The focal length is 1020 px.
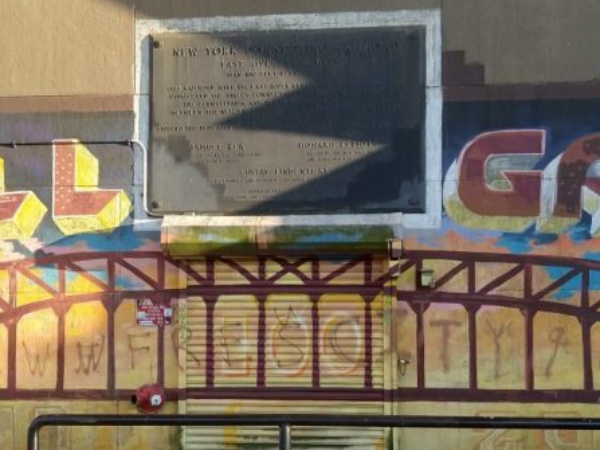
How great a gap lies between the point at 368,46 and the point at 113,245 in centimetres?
339

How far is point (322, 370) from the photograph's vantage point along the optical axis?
10493 millimetres

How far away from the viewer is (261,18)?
1095 cm

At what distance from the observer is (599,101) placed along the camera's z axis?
10.4 metres

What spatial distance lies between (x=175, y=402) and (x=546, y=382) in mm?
3836

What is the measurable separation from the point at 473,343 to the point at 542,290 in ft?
2.89

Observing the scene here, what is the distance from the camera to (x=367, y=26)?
10.8m

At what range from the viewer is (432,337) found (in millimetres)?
10422

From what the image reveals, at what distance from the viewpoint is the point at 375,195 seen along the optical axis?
415 inches

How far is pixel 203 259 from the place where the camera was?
10744 millimetres

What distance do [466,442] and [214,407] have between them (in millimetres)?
2618

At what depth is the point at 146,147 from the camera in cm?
1098

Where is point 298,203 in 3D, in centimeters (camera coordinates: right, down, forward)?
(-1, -22, 1064)

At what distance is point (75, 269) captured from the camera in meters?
11.0

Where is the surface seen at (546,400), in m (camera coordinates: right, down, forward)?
(2.50, 1.78, 10.19)

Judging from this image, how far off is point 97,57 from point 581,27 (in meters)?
5.08

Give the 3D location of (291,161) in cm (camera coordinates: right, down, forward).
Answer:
(-8, -65, 1069)

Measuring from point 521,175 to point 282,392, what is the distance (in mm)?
3312
